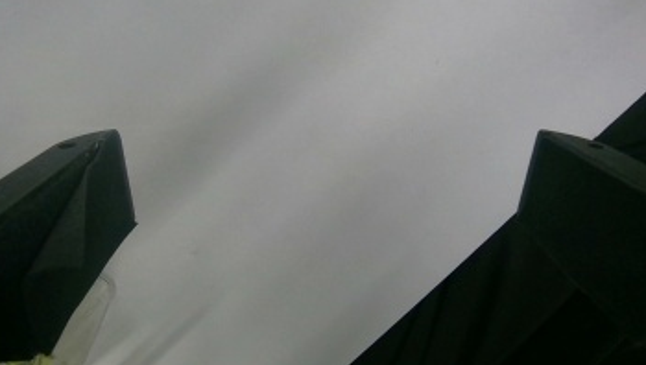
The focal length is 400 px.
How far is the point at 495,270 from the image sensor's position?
29.5cm

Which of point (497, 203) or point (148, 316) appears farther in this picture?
point (497, 203)

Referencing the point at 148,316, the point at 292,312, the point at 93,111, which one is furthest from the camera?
the point at 292,312

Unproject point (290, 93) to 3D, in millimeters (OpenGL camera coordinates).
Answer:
(-15, 41, -183)

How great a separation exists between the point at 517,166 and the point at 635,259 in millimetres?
171

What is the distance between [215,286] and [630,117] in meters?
0.285

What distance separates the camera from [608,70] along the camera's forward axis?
0.738 feet

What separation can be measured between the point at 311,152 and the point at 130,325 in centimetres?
12.2

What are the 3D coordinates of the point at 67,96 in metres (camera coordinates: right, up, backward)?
(-0.106, 0.035, -0.159)

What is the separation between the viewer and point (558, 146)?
8.2cm

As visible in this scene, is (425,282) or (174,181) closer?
(174,181)

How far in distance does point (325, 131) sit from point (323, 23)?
50mm

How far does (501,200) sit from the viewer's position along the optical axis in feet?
0.753

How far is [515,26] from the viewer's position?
0.668 feet

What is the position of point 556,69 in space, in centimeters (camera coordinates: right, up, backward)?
(12.5, 6.1, -21.6)

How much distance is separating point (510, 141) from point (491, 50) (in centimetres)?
5.0

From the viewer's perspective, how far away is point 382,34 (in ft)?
0.613

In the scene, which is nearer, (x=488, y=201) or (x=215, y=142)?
(x=215, y=142)

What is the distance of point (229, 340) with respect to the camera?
0.210 meters

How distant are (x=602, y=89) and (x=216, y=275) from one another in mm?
233

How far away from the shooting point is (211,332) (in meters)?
0.206

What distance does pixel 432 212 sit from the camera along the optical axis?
0.221 m

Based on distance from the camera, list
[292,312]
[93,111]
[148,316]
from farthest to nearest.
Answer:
[292,312]
[148,316]
[93,111]
